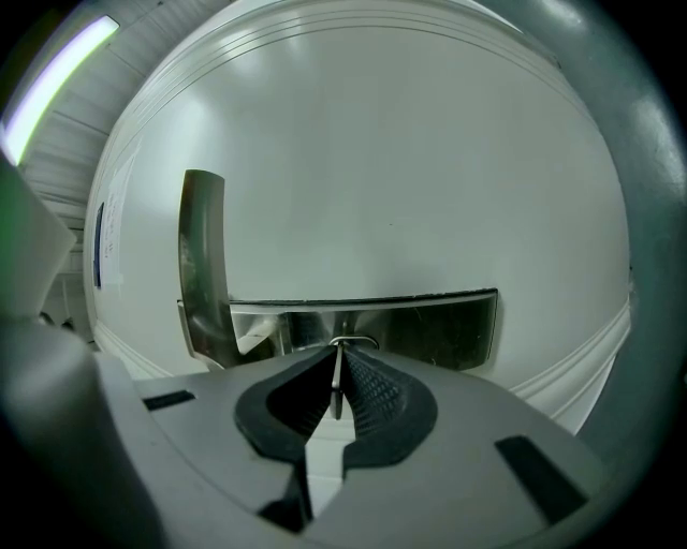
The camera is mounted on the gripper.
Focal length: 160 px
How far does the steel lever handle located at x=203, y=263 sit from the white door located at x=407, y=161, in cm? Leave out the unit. 15.5
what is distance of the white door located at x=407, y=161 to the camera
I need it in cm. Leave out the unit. 11.1
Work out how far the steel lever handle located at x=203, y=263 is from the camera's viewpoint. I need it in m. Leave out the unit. 0.067
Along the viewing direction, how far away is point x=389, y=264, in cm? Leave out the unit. 11.7
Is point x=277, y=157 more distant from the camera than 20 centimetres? no
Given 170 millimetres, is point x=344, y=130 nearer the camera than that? yes
